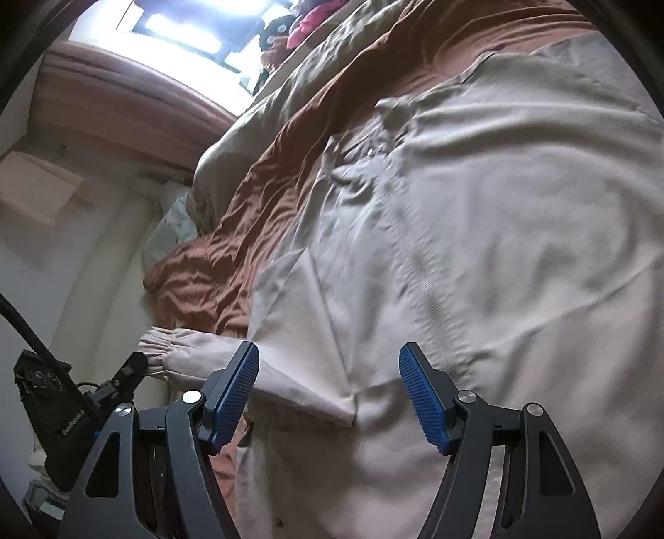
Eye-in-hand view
Q1. Are the camera and the surface at 108,245 separated by more than 730 millimeters? Return a boolean.
A1. True

Q2. Need depth of the surface at 352,386 from the camera. Use millimetres. A rough figure will do.
A2. 216 millimeters.

Q3. depth from camera for the surface at 438,436
Use millimetres. A rough figure will do.
A3. 65 millimeters.

